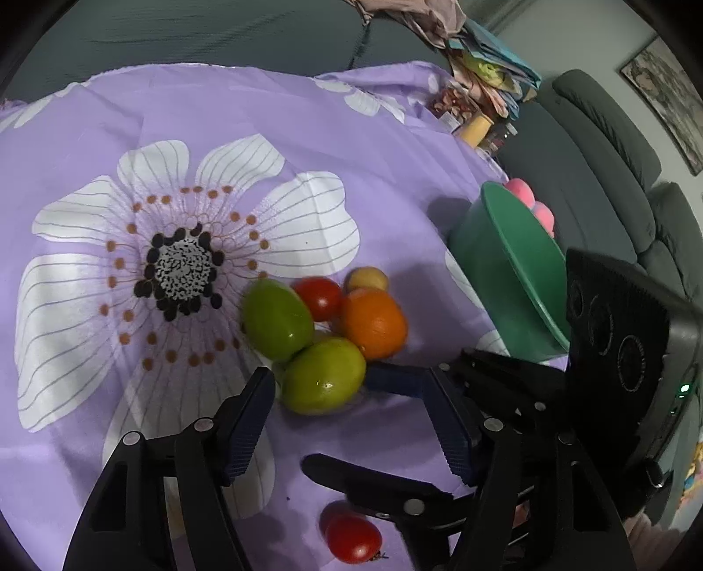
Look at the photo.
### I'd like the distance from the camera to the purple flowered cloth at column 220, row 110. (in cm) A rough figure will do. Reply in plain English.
From the viewpoint of this photo, the purple flowered cloth at column 220, row 110 is 20 cm away.

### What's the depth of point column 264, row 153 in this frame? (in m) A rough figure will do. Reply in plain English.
Measured from the camera, point column 264, row 153 is 0.17 m away.

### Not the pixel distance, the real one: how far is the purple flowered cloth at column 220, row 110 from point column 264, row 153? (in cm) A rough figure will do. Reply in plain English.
The purple flowered cloth at column 220, row 110 and point column 264, row 153 sit about 11 cm from each other.

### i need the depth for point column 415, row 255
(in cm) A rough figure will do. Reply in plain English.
The camera is separated from point column 415, row 255 by 20 cm.

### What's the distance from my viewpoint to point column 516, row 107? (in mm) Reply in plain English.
From where the picture was taken, point column 516, row 107 is about 583 mm away.

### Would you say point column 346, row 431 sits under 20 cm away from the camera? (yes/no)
Yes.

